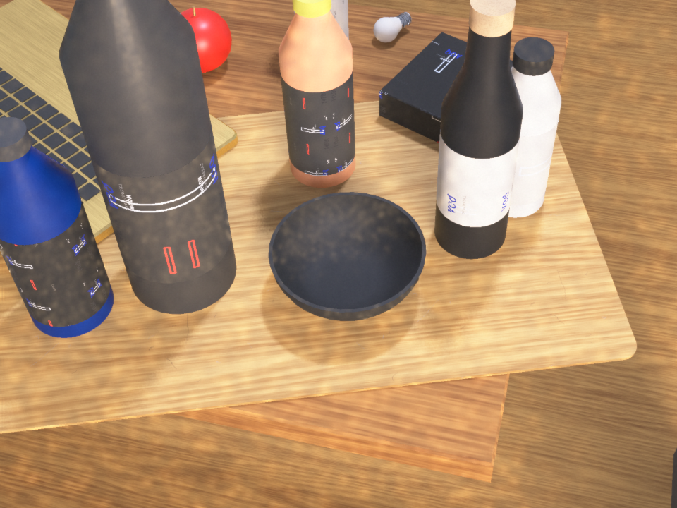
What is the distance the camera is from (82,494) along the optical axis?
5.105ft

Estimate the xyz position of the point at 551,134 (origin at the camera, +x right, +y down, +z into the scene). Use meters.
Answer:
(0.168, -0.094, 0.776)

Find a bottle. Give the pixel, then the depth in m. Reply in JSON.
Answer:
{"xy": [318, 96], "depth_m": 0.790}

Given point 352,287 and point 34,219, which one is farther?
point 352,287

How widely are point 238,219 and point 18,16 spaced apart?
37.8 centimetres

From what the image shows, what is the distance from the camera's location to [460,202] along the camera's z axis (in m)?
0.76

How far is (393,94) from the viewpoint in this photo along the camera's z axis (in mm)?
901

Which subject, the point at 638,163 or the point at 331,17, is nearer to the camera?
the point at 331,17

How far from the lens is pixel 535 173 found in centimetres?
80.2

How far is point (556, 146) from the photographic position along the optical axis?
2.931 ft

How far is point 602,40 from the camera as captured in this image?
2.24m

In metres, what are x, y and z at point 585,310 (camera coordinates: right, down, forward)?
(0.195, 0.044, 0.774)

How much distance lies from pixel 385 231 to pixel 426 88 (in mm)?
168

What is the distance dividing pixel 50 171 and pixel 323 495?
0.98 meters

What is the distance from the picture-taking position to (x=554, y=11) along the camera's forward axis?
2.32m

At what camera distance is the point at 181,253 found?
2.401 feet

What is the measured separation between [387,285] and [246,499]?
851mm

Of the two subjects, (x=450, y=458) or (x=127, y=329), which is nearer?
(x=450, y=458)
